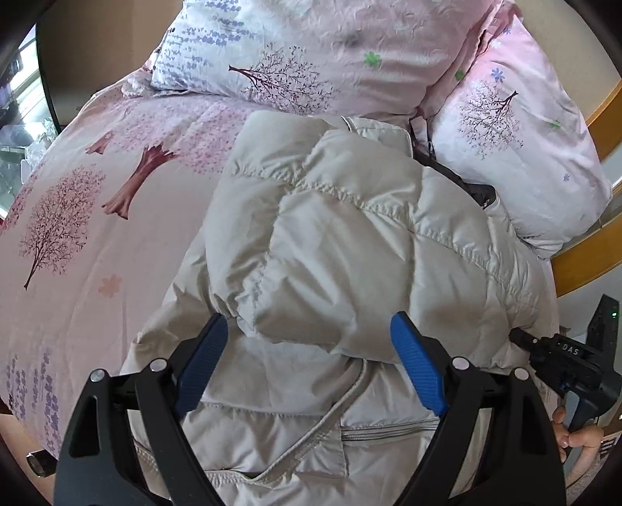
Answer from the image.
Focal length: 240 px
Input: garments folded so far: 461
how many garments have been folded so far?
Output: 461 garments
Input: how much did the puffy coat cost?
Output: can't tell from the photo
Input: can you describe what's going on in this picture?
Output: a beige quilted jacket is lying partly folded on pink bedding printed with trees and flowers, with matching pillows behind it. a black gripper with blue pads reaches in from the bottom, and another black device is held by a hand at the right.
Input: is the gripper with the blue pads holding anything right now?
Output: its jaws are open and over the beige jacket, but it doesn't look like they're gripping anything.
Input: Please verify whether the lens is less than 6.6 centimetres from the zip at (390,431). (yes/no)
Output: no
Input: From the camera, how far is point (183,369)?
Output: Its depth is about 6.7 centimetres.
Input: Camera distance of the beige quilted puffer jacket at (350,249)?
Output: It's about 14.8 centimetres away.
